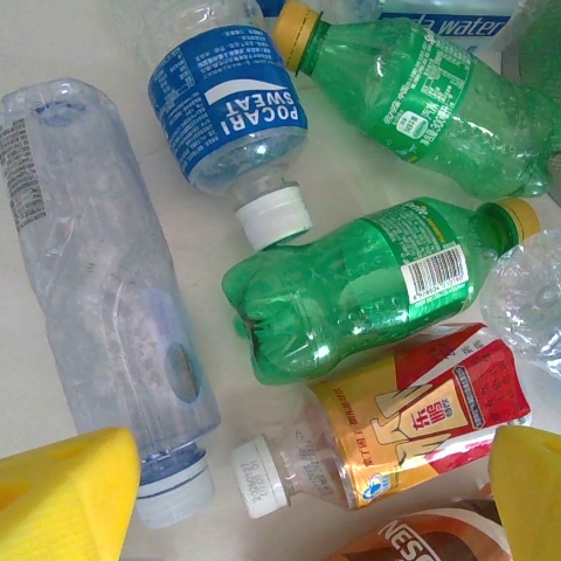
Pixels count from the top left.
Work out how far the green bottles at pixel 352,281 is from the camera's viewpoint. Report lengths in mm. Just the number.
191

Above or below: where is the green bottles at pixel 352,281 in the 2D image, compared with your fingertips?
above

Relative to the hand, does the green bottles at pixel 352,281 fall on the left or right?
right

